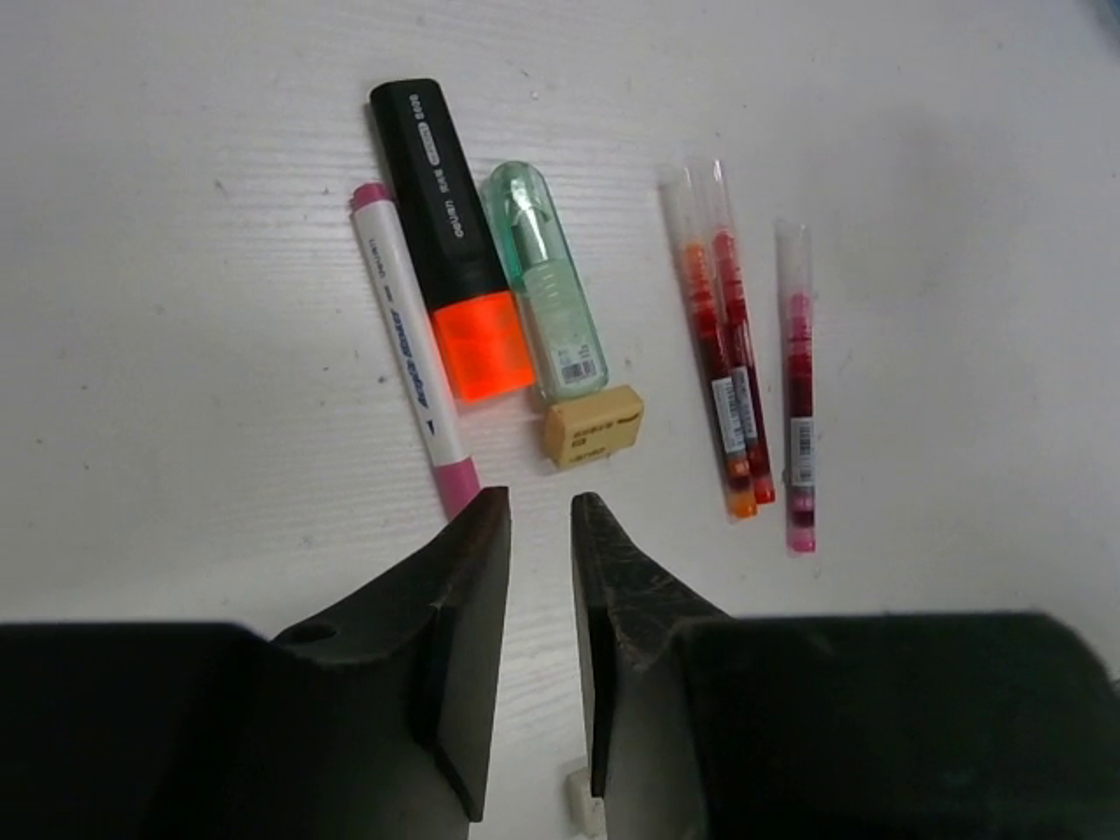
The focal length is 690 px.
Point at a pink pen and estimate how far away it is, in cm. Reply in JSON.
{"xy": [797, 392], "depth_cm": 29.4}
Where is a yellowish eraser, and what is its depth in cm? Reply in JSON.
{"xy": [594, 426], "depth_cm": 23.3}
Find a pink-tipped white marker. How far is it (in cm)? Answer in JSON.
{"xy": [410, 361], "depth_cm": 21.8}
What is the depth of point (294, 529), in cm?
20.9
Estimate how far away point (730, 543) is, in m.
0.283
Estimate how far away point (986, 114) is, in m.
0.364
